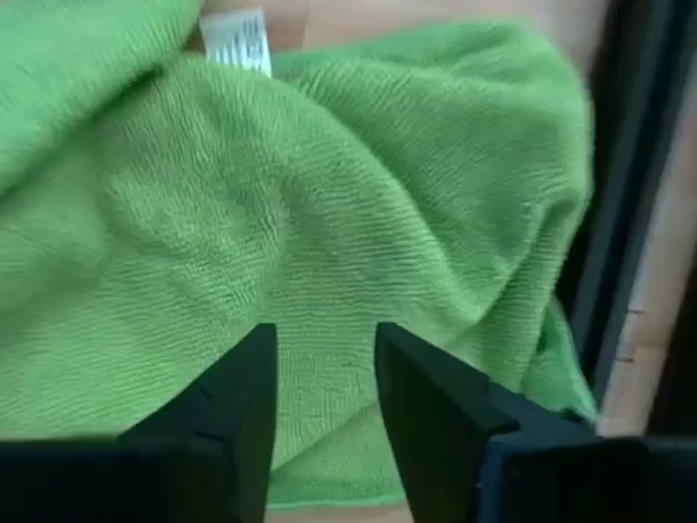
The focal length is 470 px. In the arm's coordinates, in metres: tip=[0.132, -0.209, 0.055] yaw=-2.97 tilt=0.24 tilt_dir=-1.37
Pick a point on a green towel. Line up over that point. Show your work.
Green towel: at (99, 198)
Spot straight below the gripper: (318, 298)
Gap right in the image ~ -0.066 m
Gap up in the image ~ 0.033 m
Image right, in the arm's axes = (cos(yaw), sin(yaw)) = (cos(-2.97), sin(-2.97)) = (-0.985, -0.171)
Image up, in the arm's axes = (-sin(yaw), cos(yaw)) = (0.171, -0.985)
Move = gap right * image right + gap up * image up = -0.066 * (-0.985, -0.171) + 0.033 * (0.171, -0.985) = (0.071, -0.021) m
Goal = tip + move = (0.132, -0.209) + (0.071, -0.021) = (0.203, -0.230) m
Distance to move = sqrt(0.071**2 + (-0.021)**2) = 0.074 m
Lined up before the move (within 0.02 m)? 0.074 >= 0.02, so no
